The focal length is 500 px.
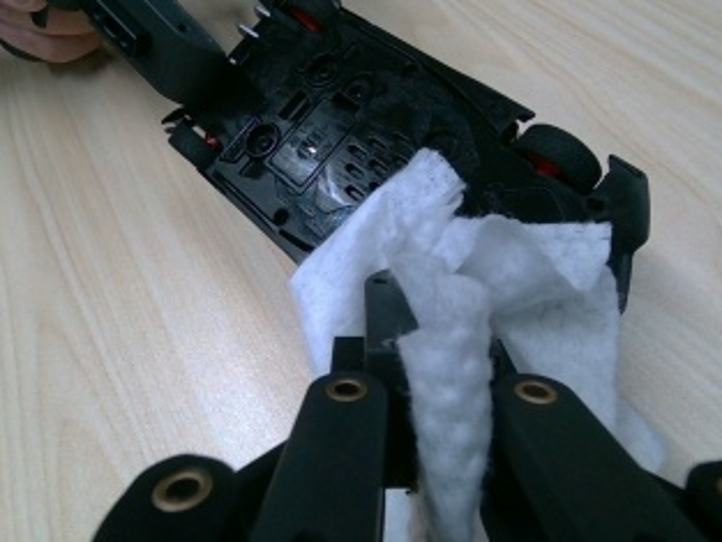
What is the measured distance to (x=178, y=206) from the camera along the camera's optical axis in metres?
0.18

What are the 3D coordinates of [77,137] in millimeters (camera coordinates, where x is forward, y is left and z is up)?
(216, 123, 58)

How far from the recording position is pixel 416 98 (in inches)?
5.17

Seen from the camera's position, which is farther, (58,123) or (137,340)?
(58,123)

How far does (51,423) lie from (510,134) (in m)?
0.15

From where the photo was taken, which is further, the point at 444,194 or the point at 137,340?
the point at 137,340

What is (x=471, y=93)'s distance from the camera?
0.12 m

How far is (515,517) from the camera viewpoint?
6.2 cm

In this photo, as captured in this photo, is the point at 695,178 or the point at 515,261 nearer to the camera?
the point at 515,261

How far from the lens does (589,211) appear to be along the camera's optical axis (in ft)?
0.31

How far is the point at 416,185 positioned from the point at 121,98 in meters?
0.19

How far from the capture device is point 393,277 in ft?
0.28

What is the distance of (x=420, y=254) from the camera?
0.08m

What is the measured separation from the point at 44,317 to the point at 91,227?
3.7 cm

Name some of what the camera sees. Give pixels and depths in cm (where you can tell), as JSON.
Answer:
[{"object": "white wipe", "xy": [474, 282]}, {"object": "toy car", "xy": [358, 134], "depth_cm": 13.3}]

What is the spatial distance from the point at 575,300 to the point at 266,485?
0.06 meters

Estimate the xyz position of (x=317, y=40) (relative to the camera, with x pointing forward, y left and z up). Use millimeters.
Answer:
(145, 13, 67)

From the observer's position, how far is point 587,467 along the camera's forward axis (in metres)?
0.06
